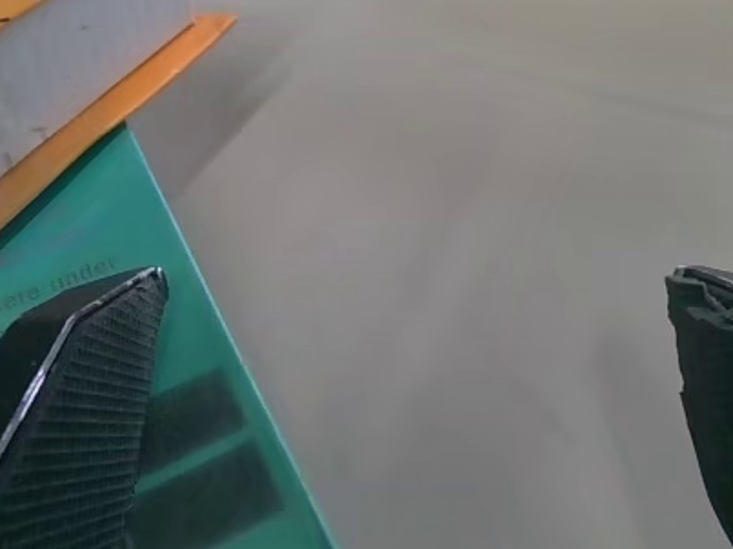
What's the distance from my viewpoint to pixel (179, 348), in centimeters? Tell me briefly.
The camera is separated from pixel (179, 348) by 11 cm.

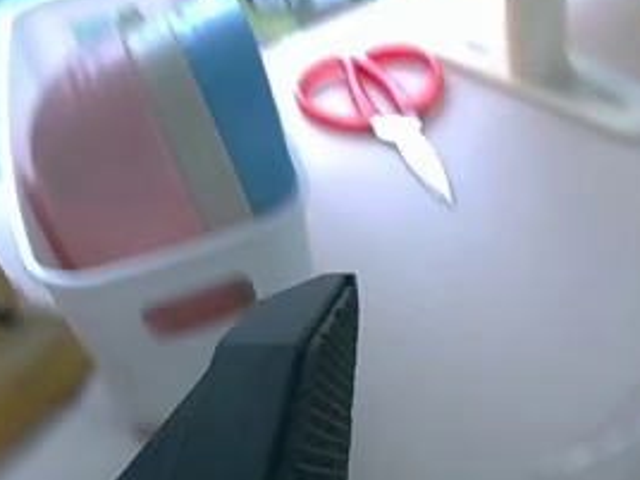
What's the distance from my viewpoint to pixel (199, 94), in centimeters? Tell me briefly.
The camera is separated from pixel (199, 94) by 33 cm.

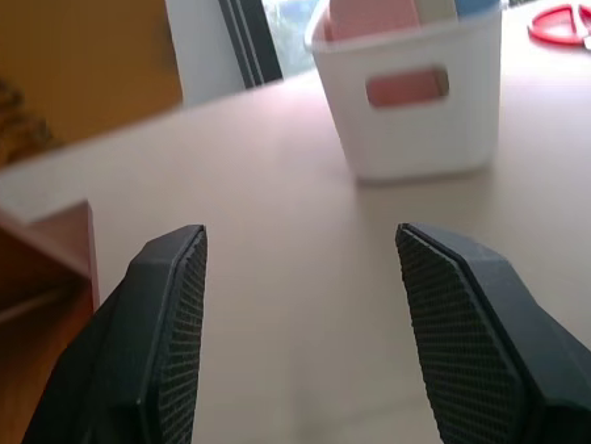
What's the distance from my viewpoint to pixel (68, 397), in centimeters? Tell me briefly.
The camera is separated from pixel (68, 397) by 6 cm.

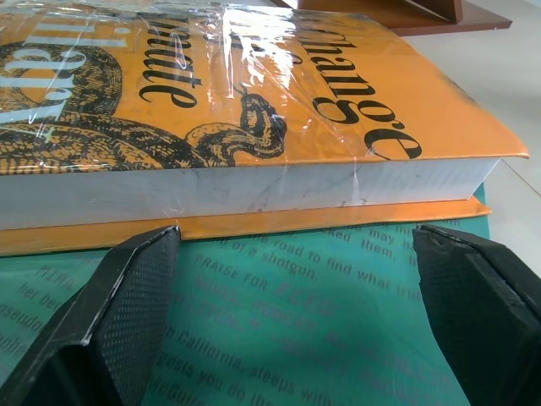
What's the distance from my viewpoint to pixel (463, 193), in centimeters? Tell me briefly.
The camera is separated from pixel (463, 193) by 14 cm.

